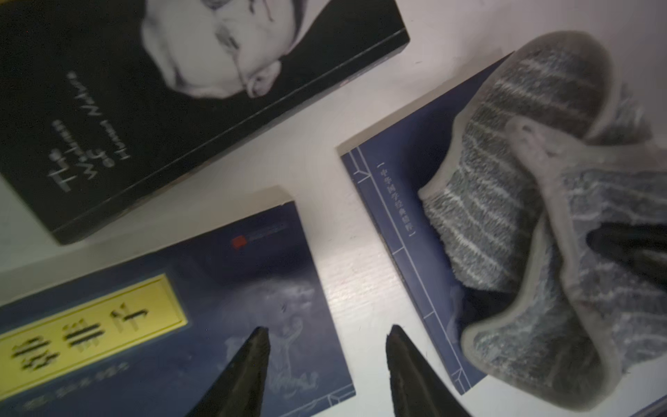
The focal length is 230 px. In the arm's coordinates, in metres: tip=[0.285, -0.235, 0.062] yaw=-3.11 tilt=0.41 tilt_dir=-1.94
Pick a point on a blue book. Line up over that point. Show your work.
Blue book: at (121, 342)
Spot straight below the gripper: (316, 285)
Offset right in the picture ≈ -0.106 m
Offset up in the picture ≈ -0.019 m
Picture right, in the arm's axes = (cos(yaw), sin(yaw)) = (cos(-3.11), sin(-3.11)) = (-1.000, -0.032)
Picture up, in the arm's axes = (-sin(yaw), cos(yaw)) = (0.032, -1.000)
Move = offset right * picture right + offset up * picture up = -0.106 * (-1.000, -0.032) + (-0.019) * (0.032, -1.000) = (0.105, 0.022) m
Target = tip + move = (0.285, -0.235) + (0.105, 0.022) = (0.390, -0.213) m
Length of the move = sqrt(0.105^2 + 0.022^2) = 0.107 m
Lined up already (within 0.02 m)? 0.107 >= 0.02, so no
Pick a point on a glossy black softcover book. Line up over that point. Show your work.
Glossy black softcover book: at (137, 84)
Spot straight below the gripper: (316, 285)
Offset right in the picture ≈ -0.087 m
Offset up in the picture ≈ 0.105 m
Picture right, in the arm's axes = (cos(yaw), sin(yaw)) = (cos(-3.11), sin(-3.11)) = (-1.000, -0.032)
Picture up, in the arm's axes = (-sin(yaw), cos(yaw)) = (0.032, -1.000)
Move = offset right * picture right + offset up * picture up = -0.087 * (-1.000, -0.032) + 0.105 * (0.032, -1.000) = (0.090, -0.102) m
Target = tip + move = (0.285, -0.235) + (0.090, -0.102) = (0.375, -0.337) m
Length of the move = sqrt(0.090^2 + (-0.102)^2) = 0.136 m
Lined up already (within 0.02 m)? 0.136 >= 0.02, so no
